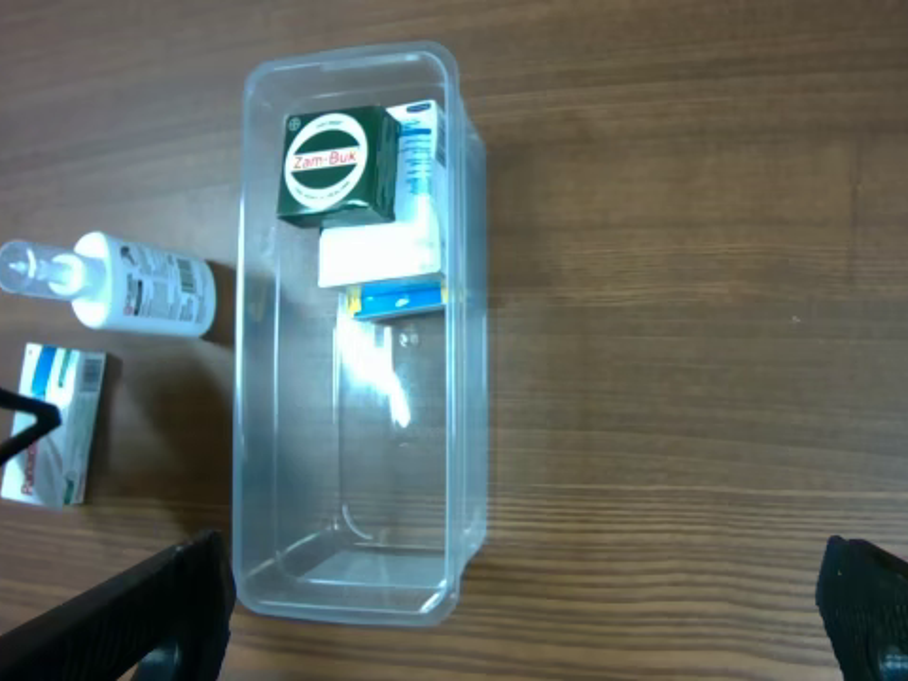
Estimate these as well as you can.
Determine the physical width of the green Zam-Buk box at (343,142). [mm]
66
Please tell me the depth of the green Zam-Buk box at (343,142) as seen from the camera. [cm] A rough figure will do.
34
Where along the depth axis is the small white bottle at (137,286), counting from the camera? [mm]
391
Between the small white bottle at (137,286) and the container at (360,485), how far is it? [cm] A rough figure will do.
19
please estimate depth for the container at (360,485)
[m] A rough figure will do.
0.43
